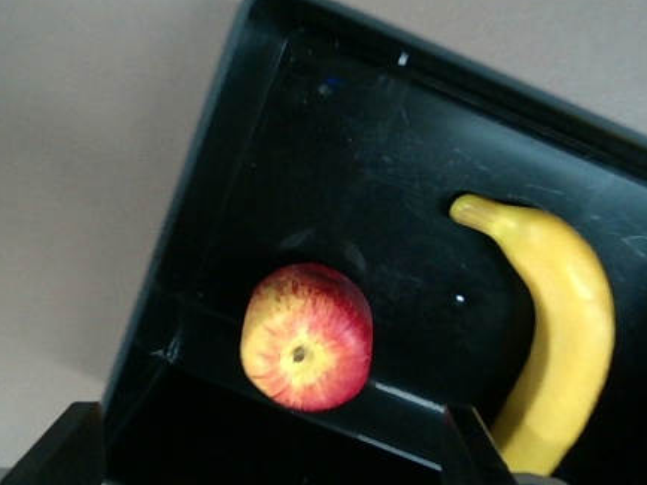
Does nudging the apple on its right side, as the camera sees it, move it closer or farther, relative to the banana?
farther
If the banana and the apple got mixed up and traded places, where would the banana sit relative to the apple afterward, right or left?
left
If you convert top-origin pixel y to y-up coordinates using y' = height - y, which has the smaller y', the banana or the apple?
the banana
